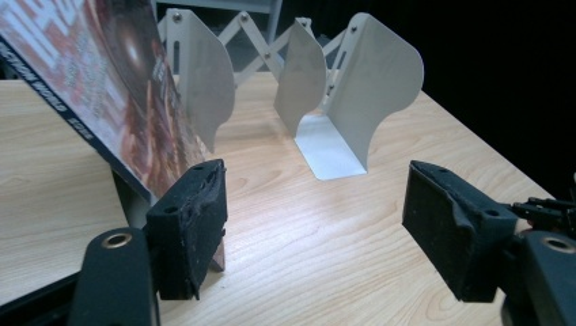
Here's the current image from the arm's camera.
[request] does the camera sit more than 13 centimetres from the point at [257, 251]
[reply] yep
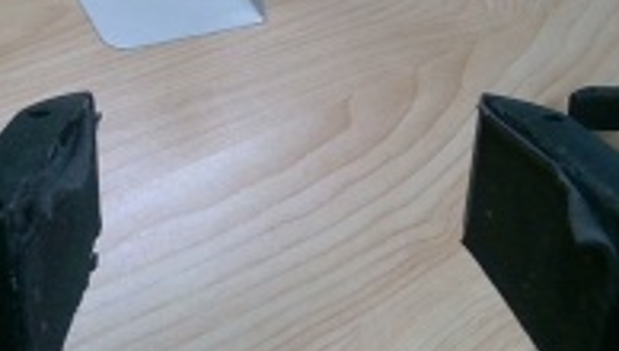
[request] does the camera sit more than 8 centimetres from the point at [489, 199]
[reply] yep
